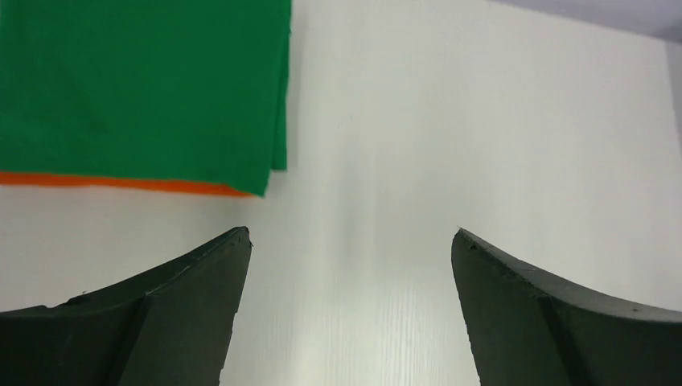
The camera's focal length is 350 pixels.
Lining my fingers up with the green t-shirt at (137, 80) takes a sideways move of 203 millimeters left.
The fingertips would draw level with the green t-shirt at (137, 80) after a forward move of 216 millimeters.
Laterally, the orange t-shirt at (121, 182) lies away from the gripper tips by 215 millimeters left.
